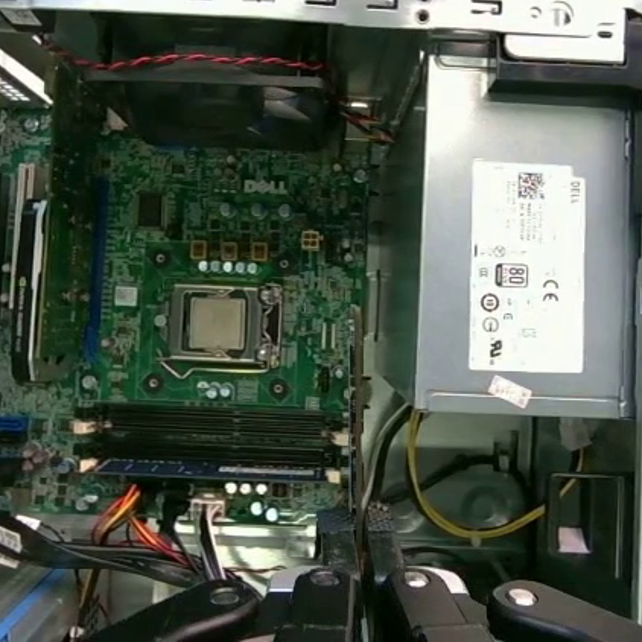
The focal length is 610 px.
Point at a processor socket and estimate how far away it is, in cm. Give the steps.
Position in the image: (222, 323)
Endpoints: (171, 319), (281, 326)
Size in pixels = √((281 − 171)² + (326 − 319)²) = 110 px
True size ≈ 6.5 cm
Distance from the camera = focal length × true size ÷ size in pixels = 610 × 6.5 ÷ 110 = 36.0 cm
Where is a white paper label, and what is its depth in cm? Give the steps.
Position in the image: (527, 207)
Endpoints: (526, 372), (530, 165)
Size in pixels = √((530 − 526)² + (372 − 165)²) = 207 px
True size ≈ 7.7 cm
Distance from the camera = focal length × true size ÷ size in pixels = 610 × 7.7 ÷ 207 = 22.7 cm
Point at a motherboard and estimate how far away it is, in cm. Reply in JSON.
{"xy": [162, 333], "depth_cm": 35.9}
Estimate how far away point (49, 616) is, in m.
0.282
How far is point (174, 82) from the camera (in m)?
0.243
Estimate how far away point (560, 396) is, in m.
0.222
